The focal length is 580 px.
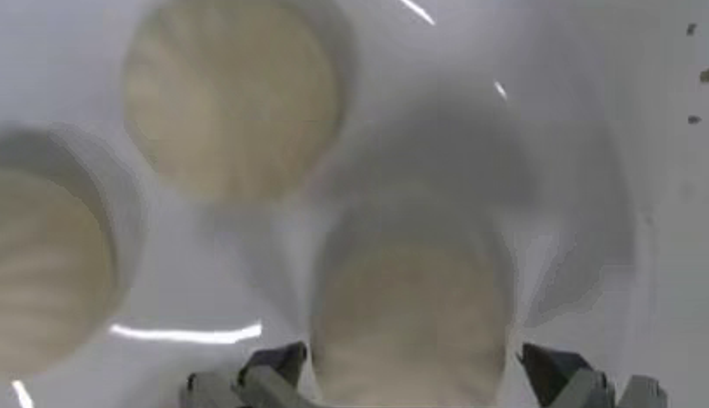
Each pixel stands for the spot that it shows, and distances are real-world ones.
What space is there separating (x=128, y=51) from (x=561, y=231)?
18.9 centimetres

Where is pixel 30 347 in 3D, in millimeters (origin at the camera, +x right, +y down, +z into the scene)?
(-126, 56, 229)

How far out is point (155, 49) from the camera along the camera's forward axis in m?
0.23

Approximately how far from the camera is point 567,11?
241 mm

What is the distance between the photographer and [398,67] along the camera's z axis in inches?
9.31

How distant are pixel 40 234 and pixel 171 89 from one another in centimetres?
7.4

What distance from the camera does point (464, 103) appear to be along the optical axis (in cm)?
23.7

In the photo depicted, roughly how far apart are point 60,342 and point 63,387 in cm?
2.4

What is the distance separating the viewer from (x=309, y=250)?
0.24 meters

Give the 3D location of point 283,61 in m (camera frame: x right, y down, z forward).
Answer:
(-0.028, -0.056, 0.234)

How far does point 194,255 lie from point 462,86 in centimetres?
12.9

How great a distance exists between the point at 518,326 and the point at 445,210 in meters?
0.06

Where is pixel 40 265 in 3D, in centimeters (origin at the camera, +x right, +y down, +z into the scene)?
(-11.9, 2.4, 22.6)

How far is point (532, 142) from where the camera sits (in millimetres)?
238

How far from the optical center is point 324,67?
234 mm

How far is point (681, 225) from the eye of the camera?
24.6 cm

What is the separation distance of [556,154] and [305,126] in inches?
4.11

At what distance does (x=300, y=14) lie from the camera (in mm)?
233
